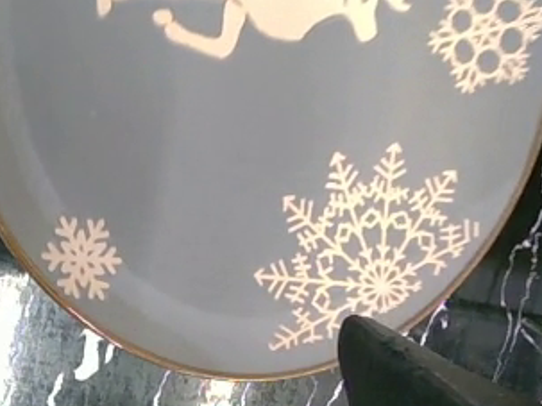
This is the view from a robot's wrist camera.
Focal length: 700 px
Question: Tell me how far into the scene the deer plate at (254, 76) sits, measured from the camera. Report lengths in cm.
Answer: 22.6

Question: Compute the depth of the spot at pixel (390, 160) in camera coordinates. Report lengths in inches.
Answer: 10.1

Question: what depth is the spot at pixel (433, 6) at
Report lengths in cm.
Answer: 25.4

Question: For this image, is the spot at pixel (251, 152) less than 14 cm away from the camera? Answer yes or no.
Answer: No.

